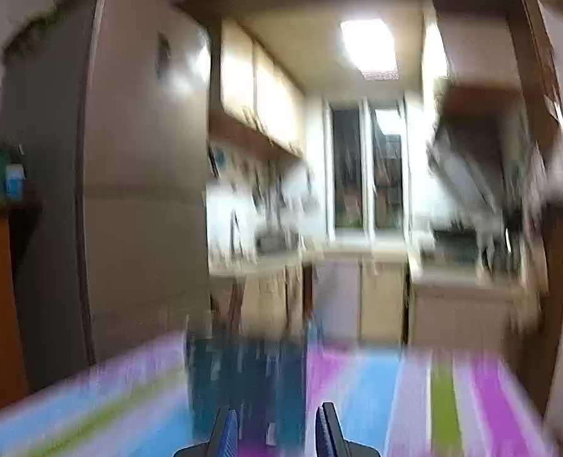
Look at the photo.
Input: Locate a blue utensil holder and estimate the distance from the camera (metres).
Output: (248, 389), 0.38 metres
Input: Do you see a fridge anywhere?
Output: yes
